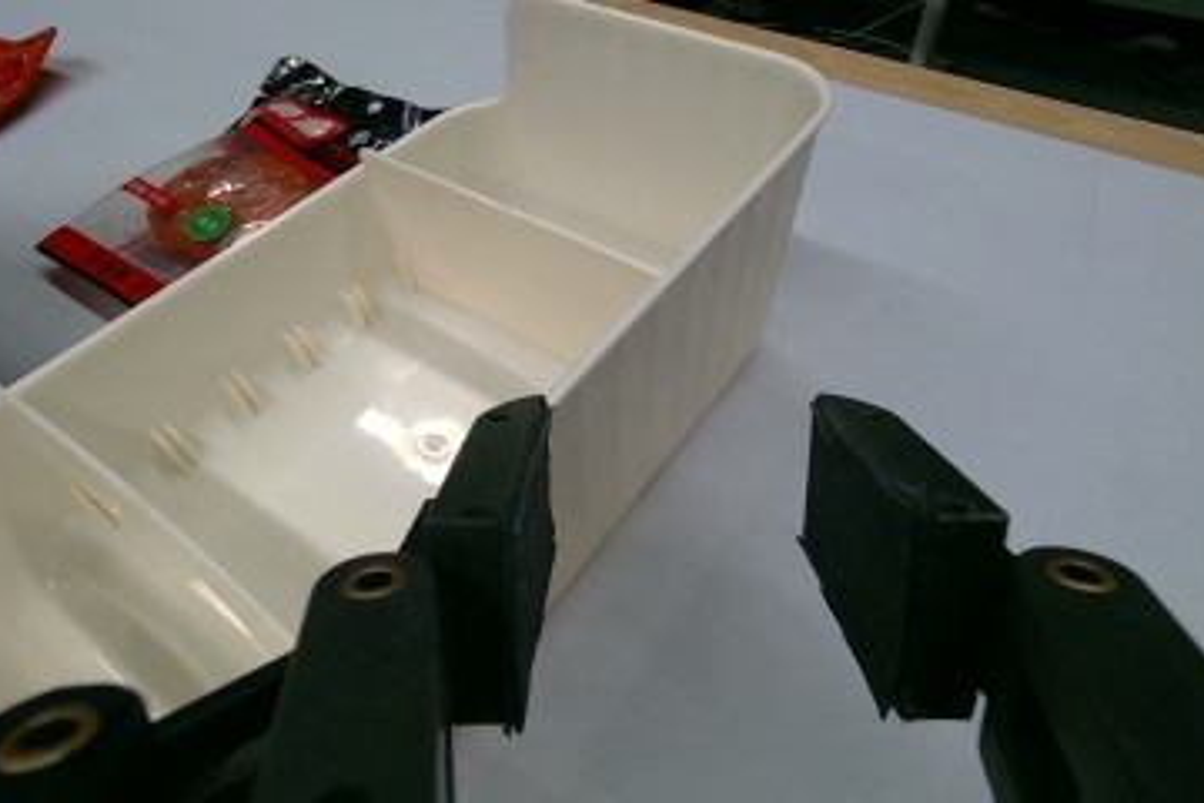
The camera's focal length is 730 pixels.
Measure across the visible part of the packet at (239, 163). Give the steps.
Physical size ≈ 15.1 cm
Edges: (76, 270), (356, 88)
Size in pixels = √((356 - 76)² + (270 - 88)²) = 334 px
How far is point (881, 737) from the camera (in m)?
0.18
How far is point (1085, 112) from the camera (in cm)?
38.5
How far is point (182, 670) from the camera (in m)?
0.19
